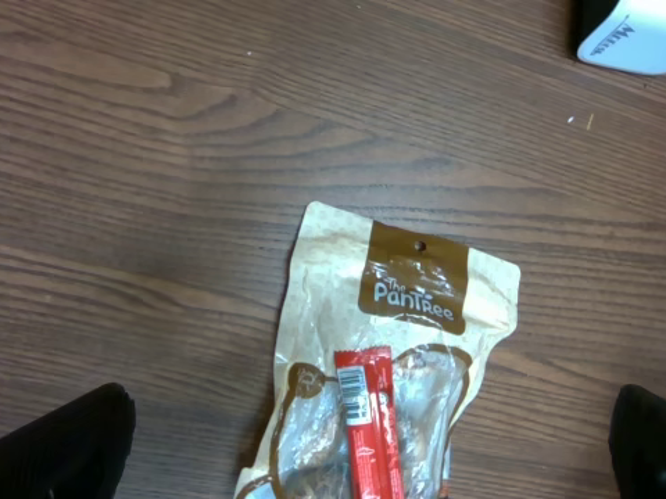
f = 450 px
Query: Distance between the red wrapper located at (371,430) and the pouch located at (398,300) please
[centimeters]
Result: Somewhere around 7.7 cm.
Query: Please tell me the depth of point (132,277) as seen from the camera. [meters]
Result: Its depth is about 0.275 m.
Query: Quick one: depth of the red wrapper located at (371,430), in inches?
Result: The camera is 10.2 in from the red wrapper located at (371,430).
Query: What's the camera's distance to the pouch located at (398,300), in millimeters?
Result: The camera is 272 mm from the pouch located at (398,300).
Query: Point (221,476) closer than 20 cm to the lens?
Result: Nope.
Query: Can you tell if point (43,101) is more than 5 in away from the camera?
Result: Yep.
